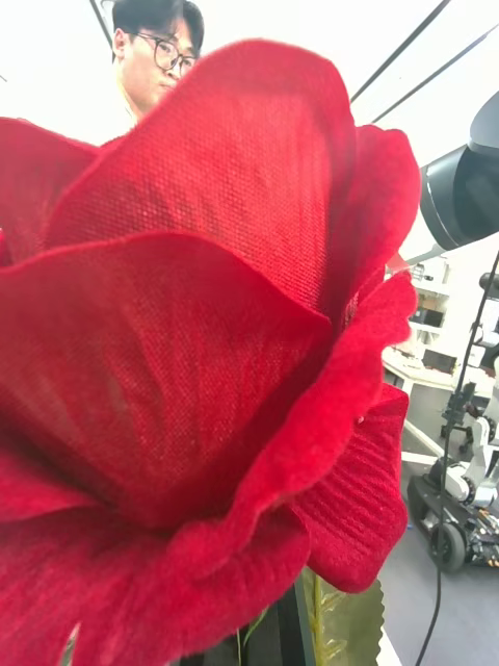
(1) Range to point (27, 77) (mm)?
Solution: 3490 millimeters
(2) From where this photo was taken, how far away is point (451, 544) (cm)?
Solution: 187.2 centimeters
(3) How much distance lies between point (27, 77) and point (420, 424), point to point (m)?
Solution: 4.509 meters
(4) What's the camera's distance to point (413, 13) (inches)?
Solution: 95.5 inches
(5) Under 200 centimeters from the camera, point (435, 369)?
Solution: nope
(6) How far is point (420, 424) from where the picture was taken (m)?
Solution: 3.454 meters
